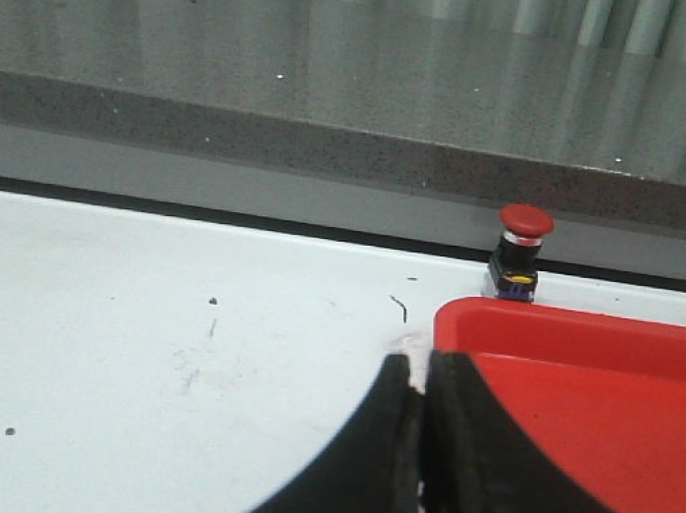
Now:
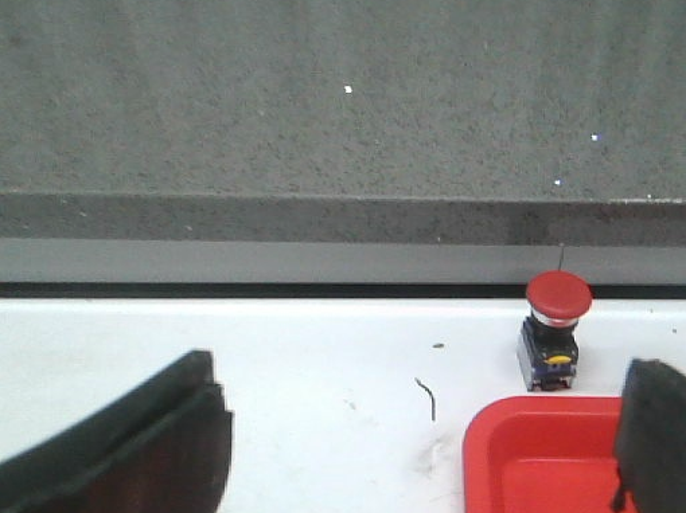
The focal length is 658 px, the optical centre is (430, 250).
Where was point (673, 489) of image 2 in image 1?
on the gripper
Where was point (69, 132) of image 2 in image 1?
[108, 57]
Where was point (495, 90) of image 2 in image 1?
[480, 99]
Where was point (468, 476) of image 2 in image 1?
[439, 335]
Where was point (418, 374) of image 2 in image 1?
[393, 293]
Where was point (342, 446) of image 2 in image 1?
[321, 326]
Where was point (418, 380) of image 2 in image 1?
[393, 297]
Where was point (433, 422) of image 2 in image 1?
[404, 323]
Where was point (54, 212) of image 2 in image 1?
[87, 106]
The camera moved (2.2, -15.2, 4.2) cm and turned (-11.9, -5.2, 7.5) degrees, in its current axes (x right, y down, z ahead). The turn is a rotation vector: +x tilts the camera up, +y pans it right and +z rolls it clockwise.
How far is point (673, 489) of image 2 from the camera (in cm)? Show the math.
Match in image 1: it moves with the camera, so can't triangulate
Estimated depth ~ 9.4 cm
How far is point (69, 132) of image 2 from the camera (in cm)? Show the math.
Match in image 1: (108, 57)
Lens distortion: small
Without the rotation = (108, 57) rotated by (11.9, 5.2, -7.5) degrees = (125, -48)
Shift in y = -48 - 132 = -180 px
Pixels from centre = -48 - 250 = -298 px
Depth = (focal length * move down - pixels from centre * move ahead) / shift = (658 * (-15.2) - (-298) * 4.2) / (-180) = (-10001.6 - (-1251.6)) / (-180) = -8750 / (-180) = 48.6 cm
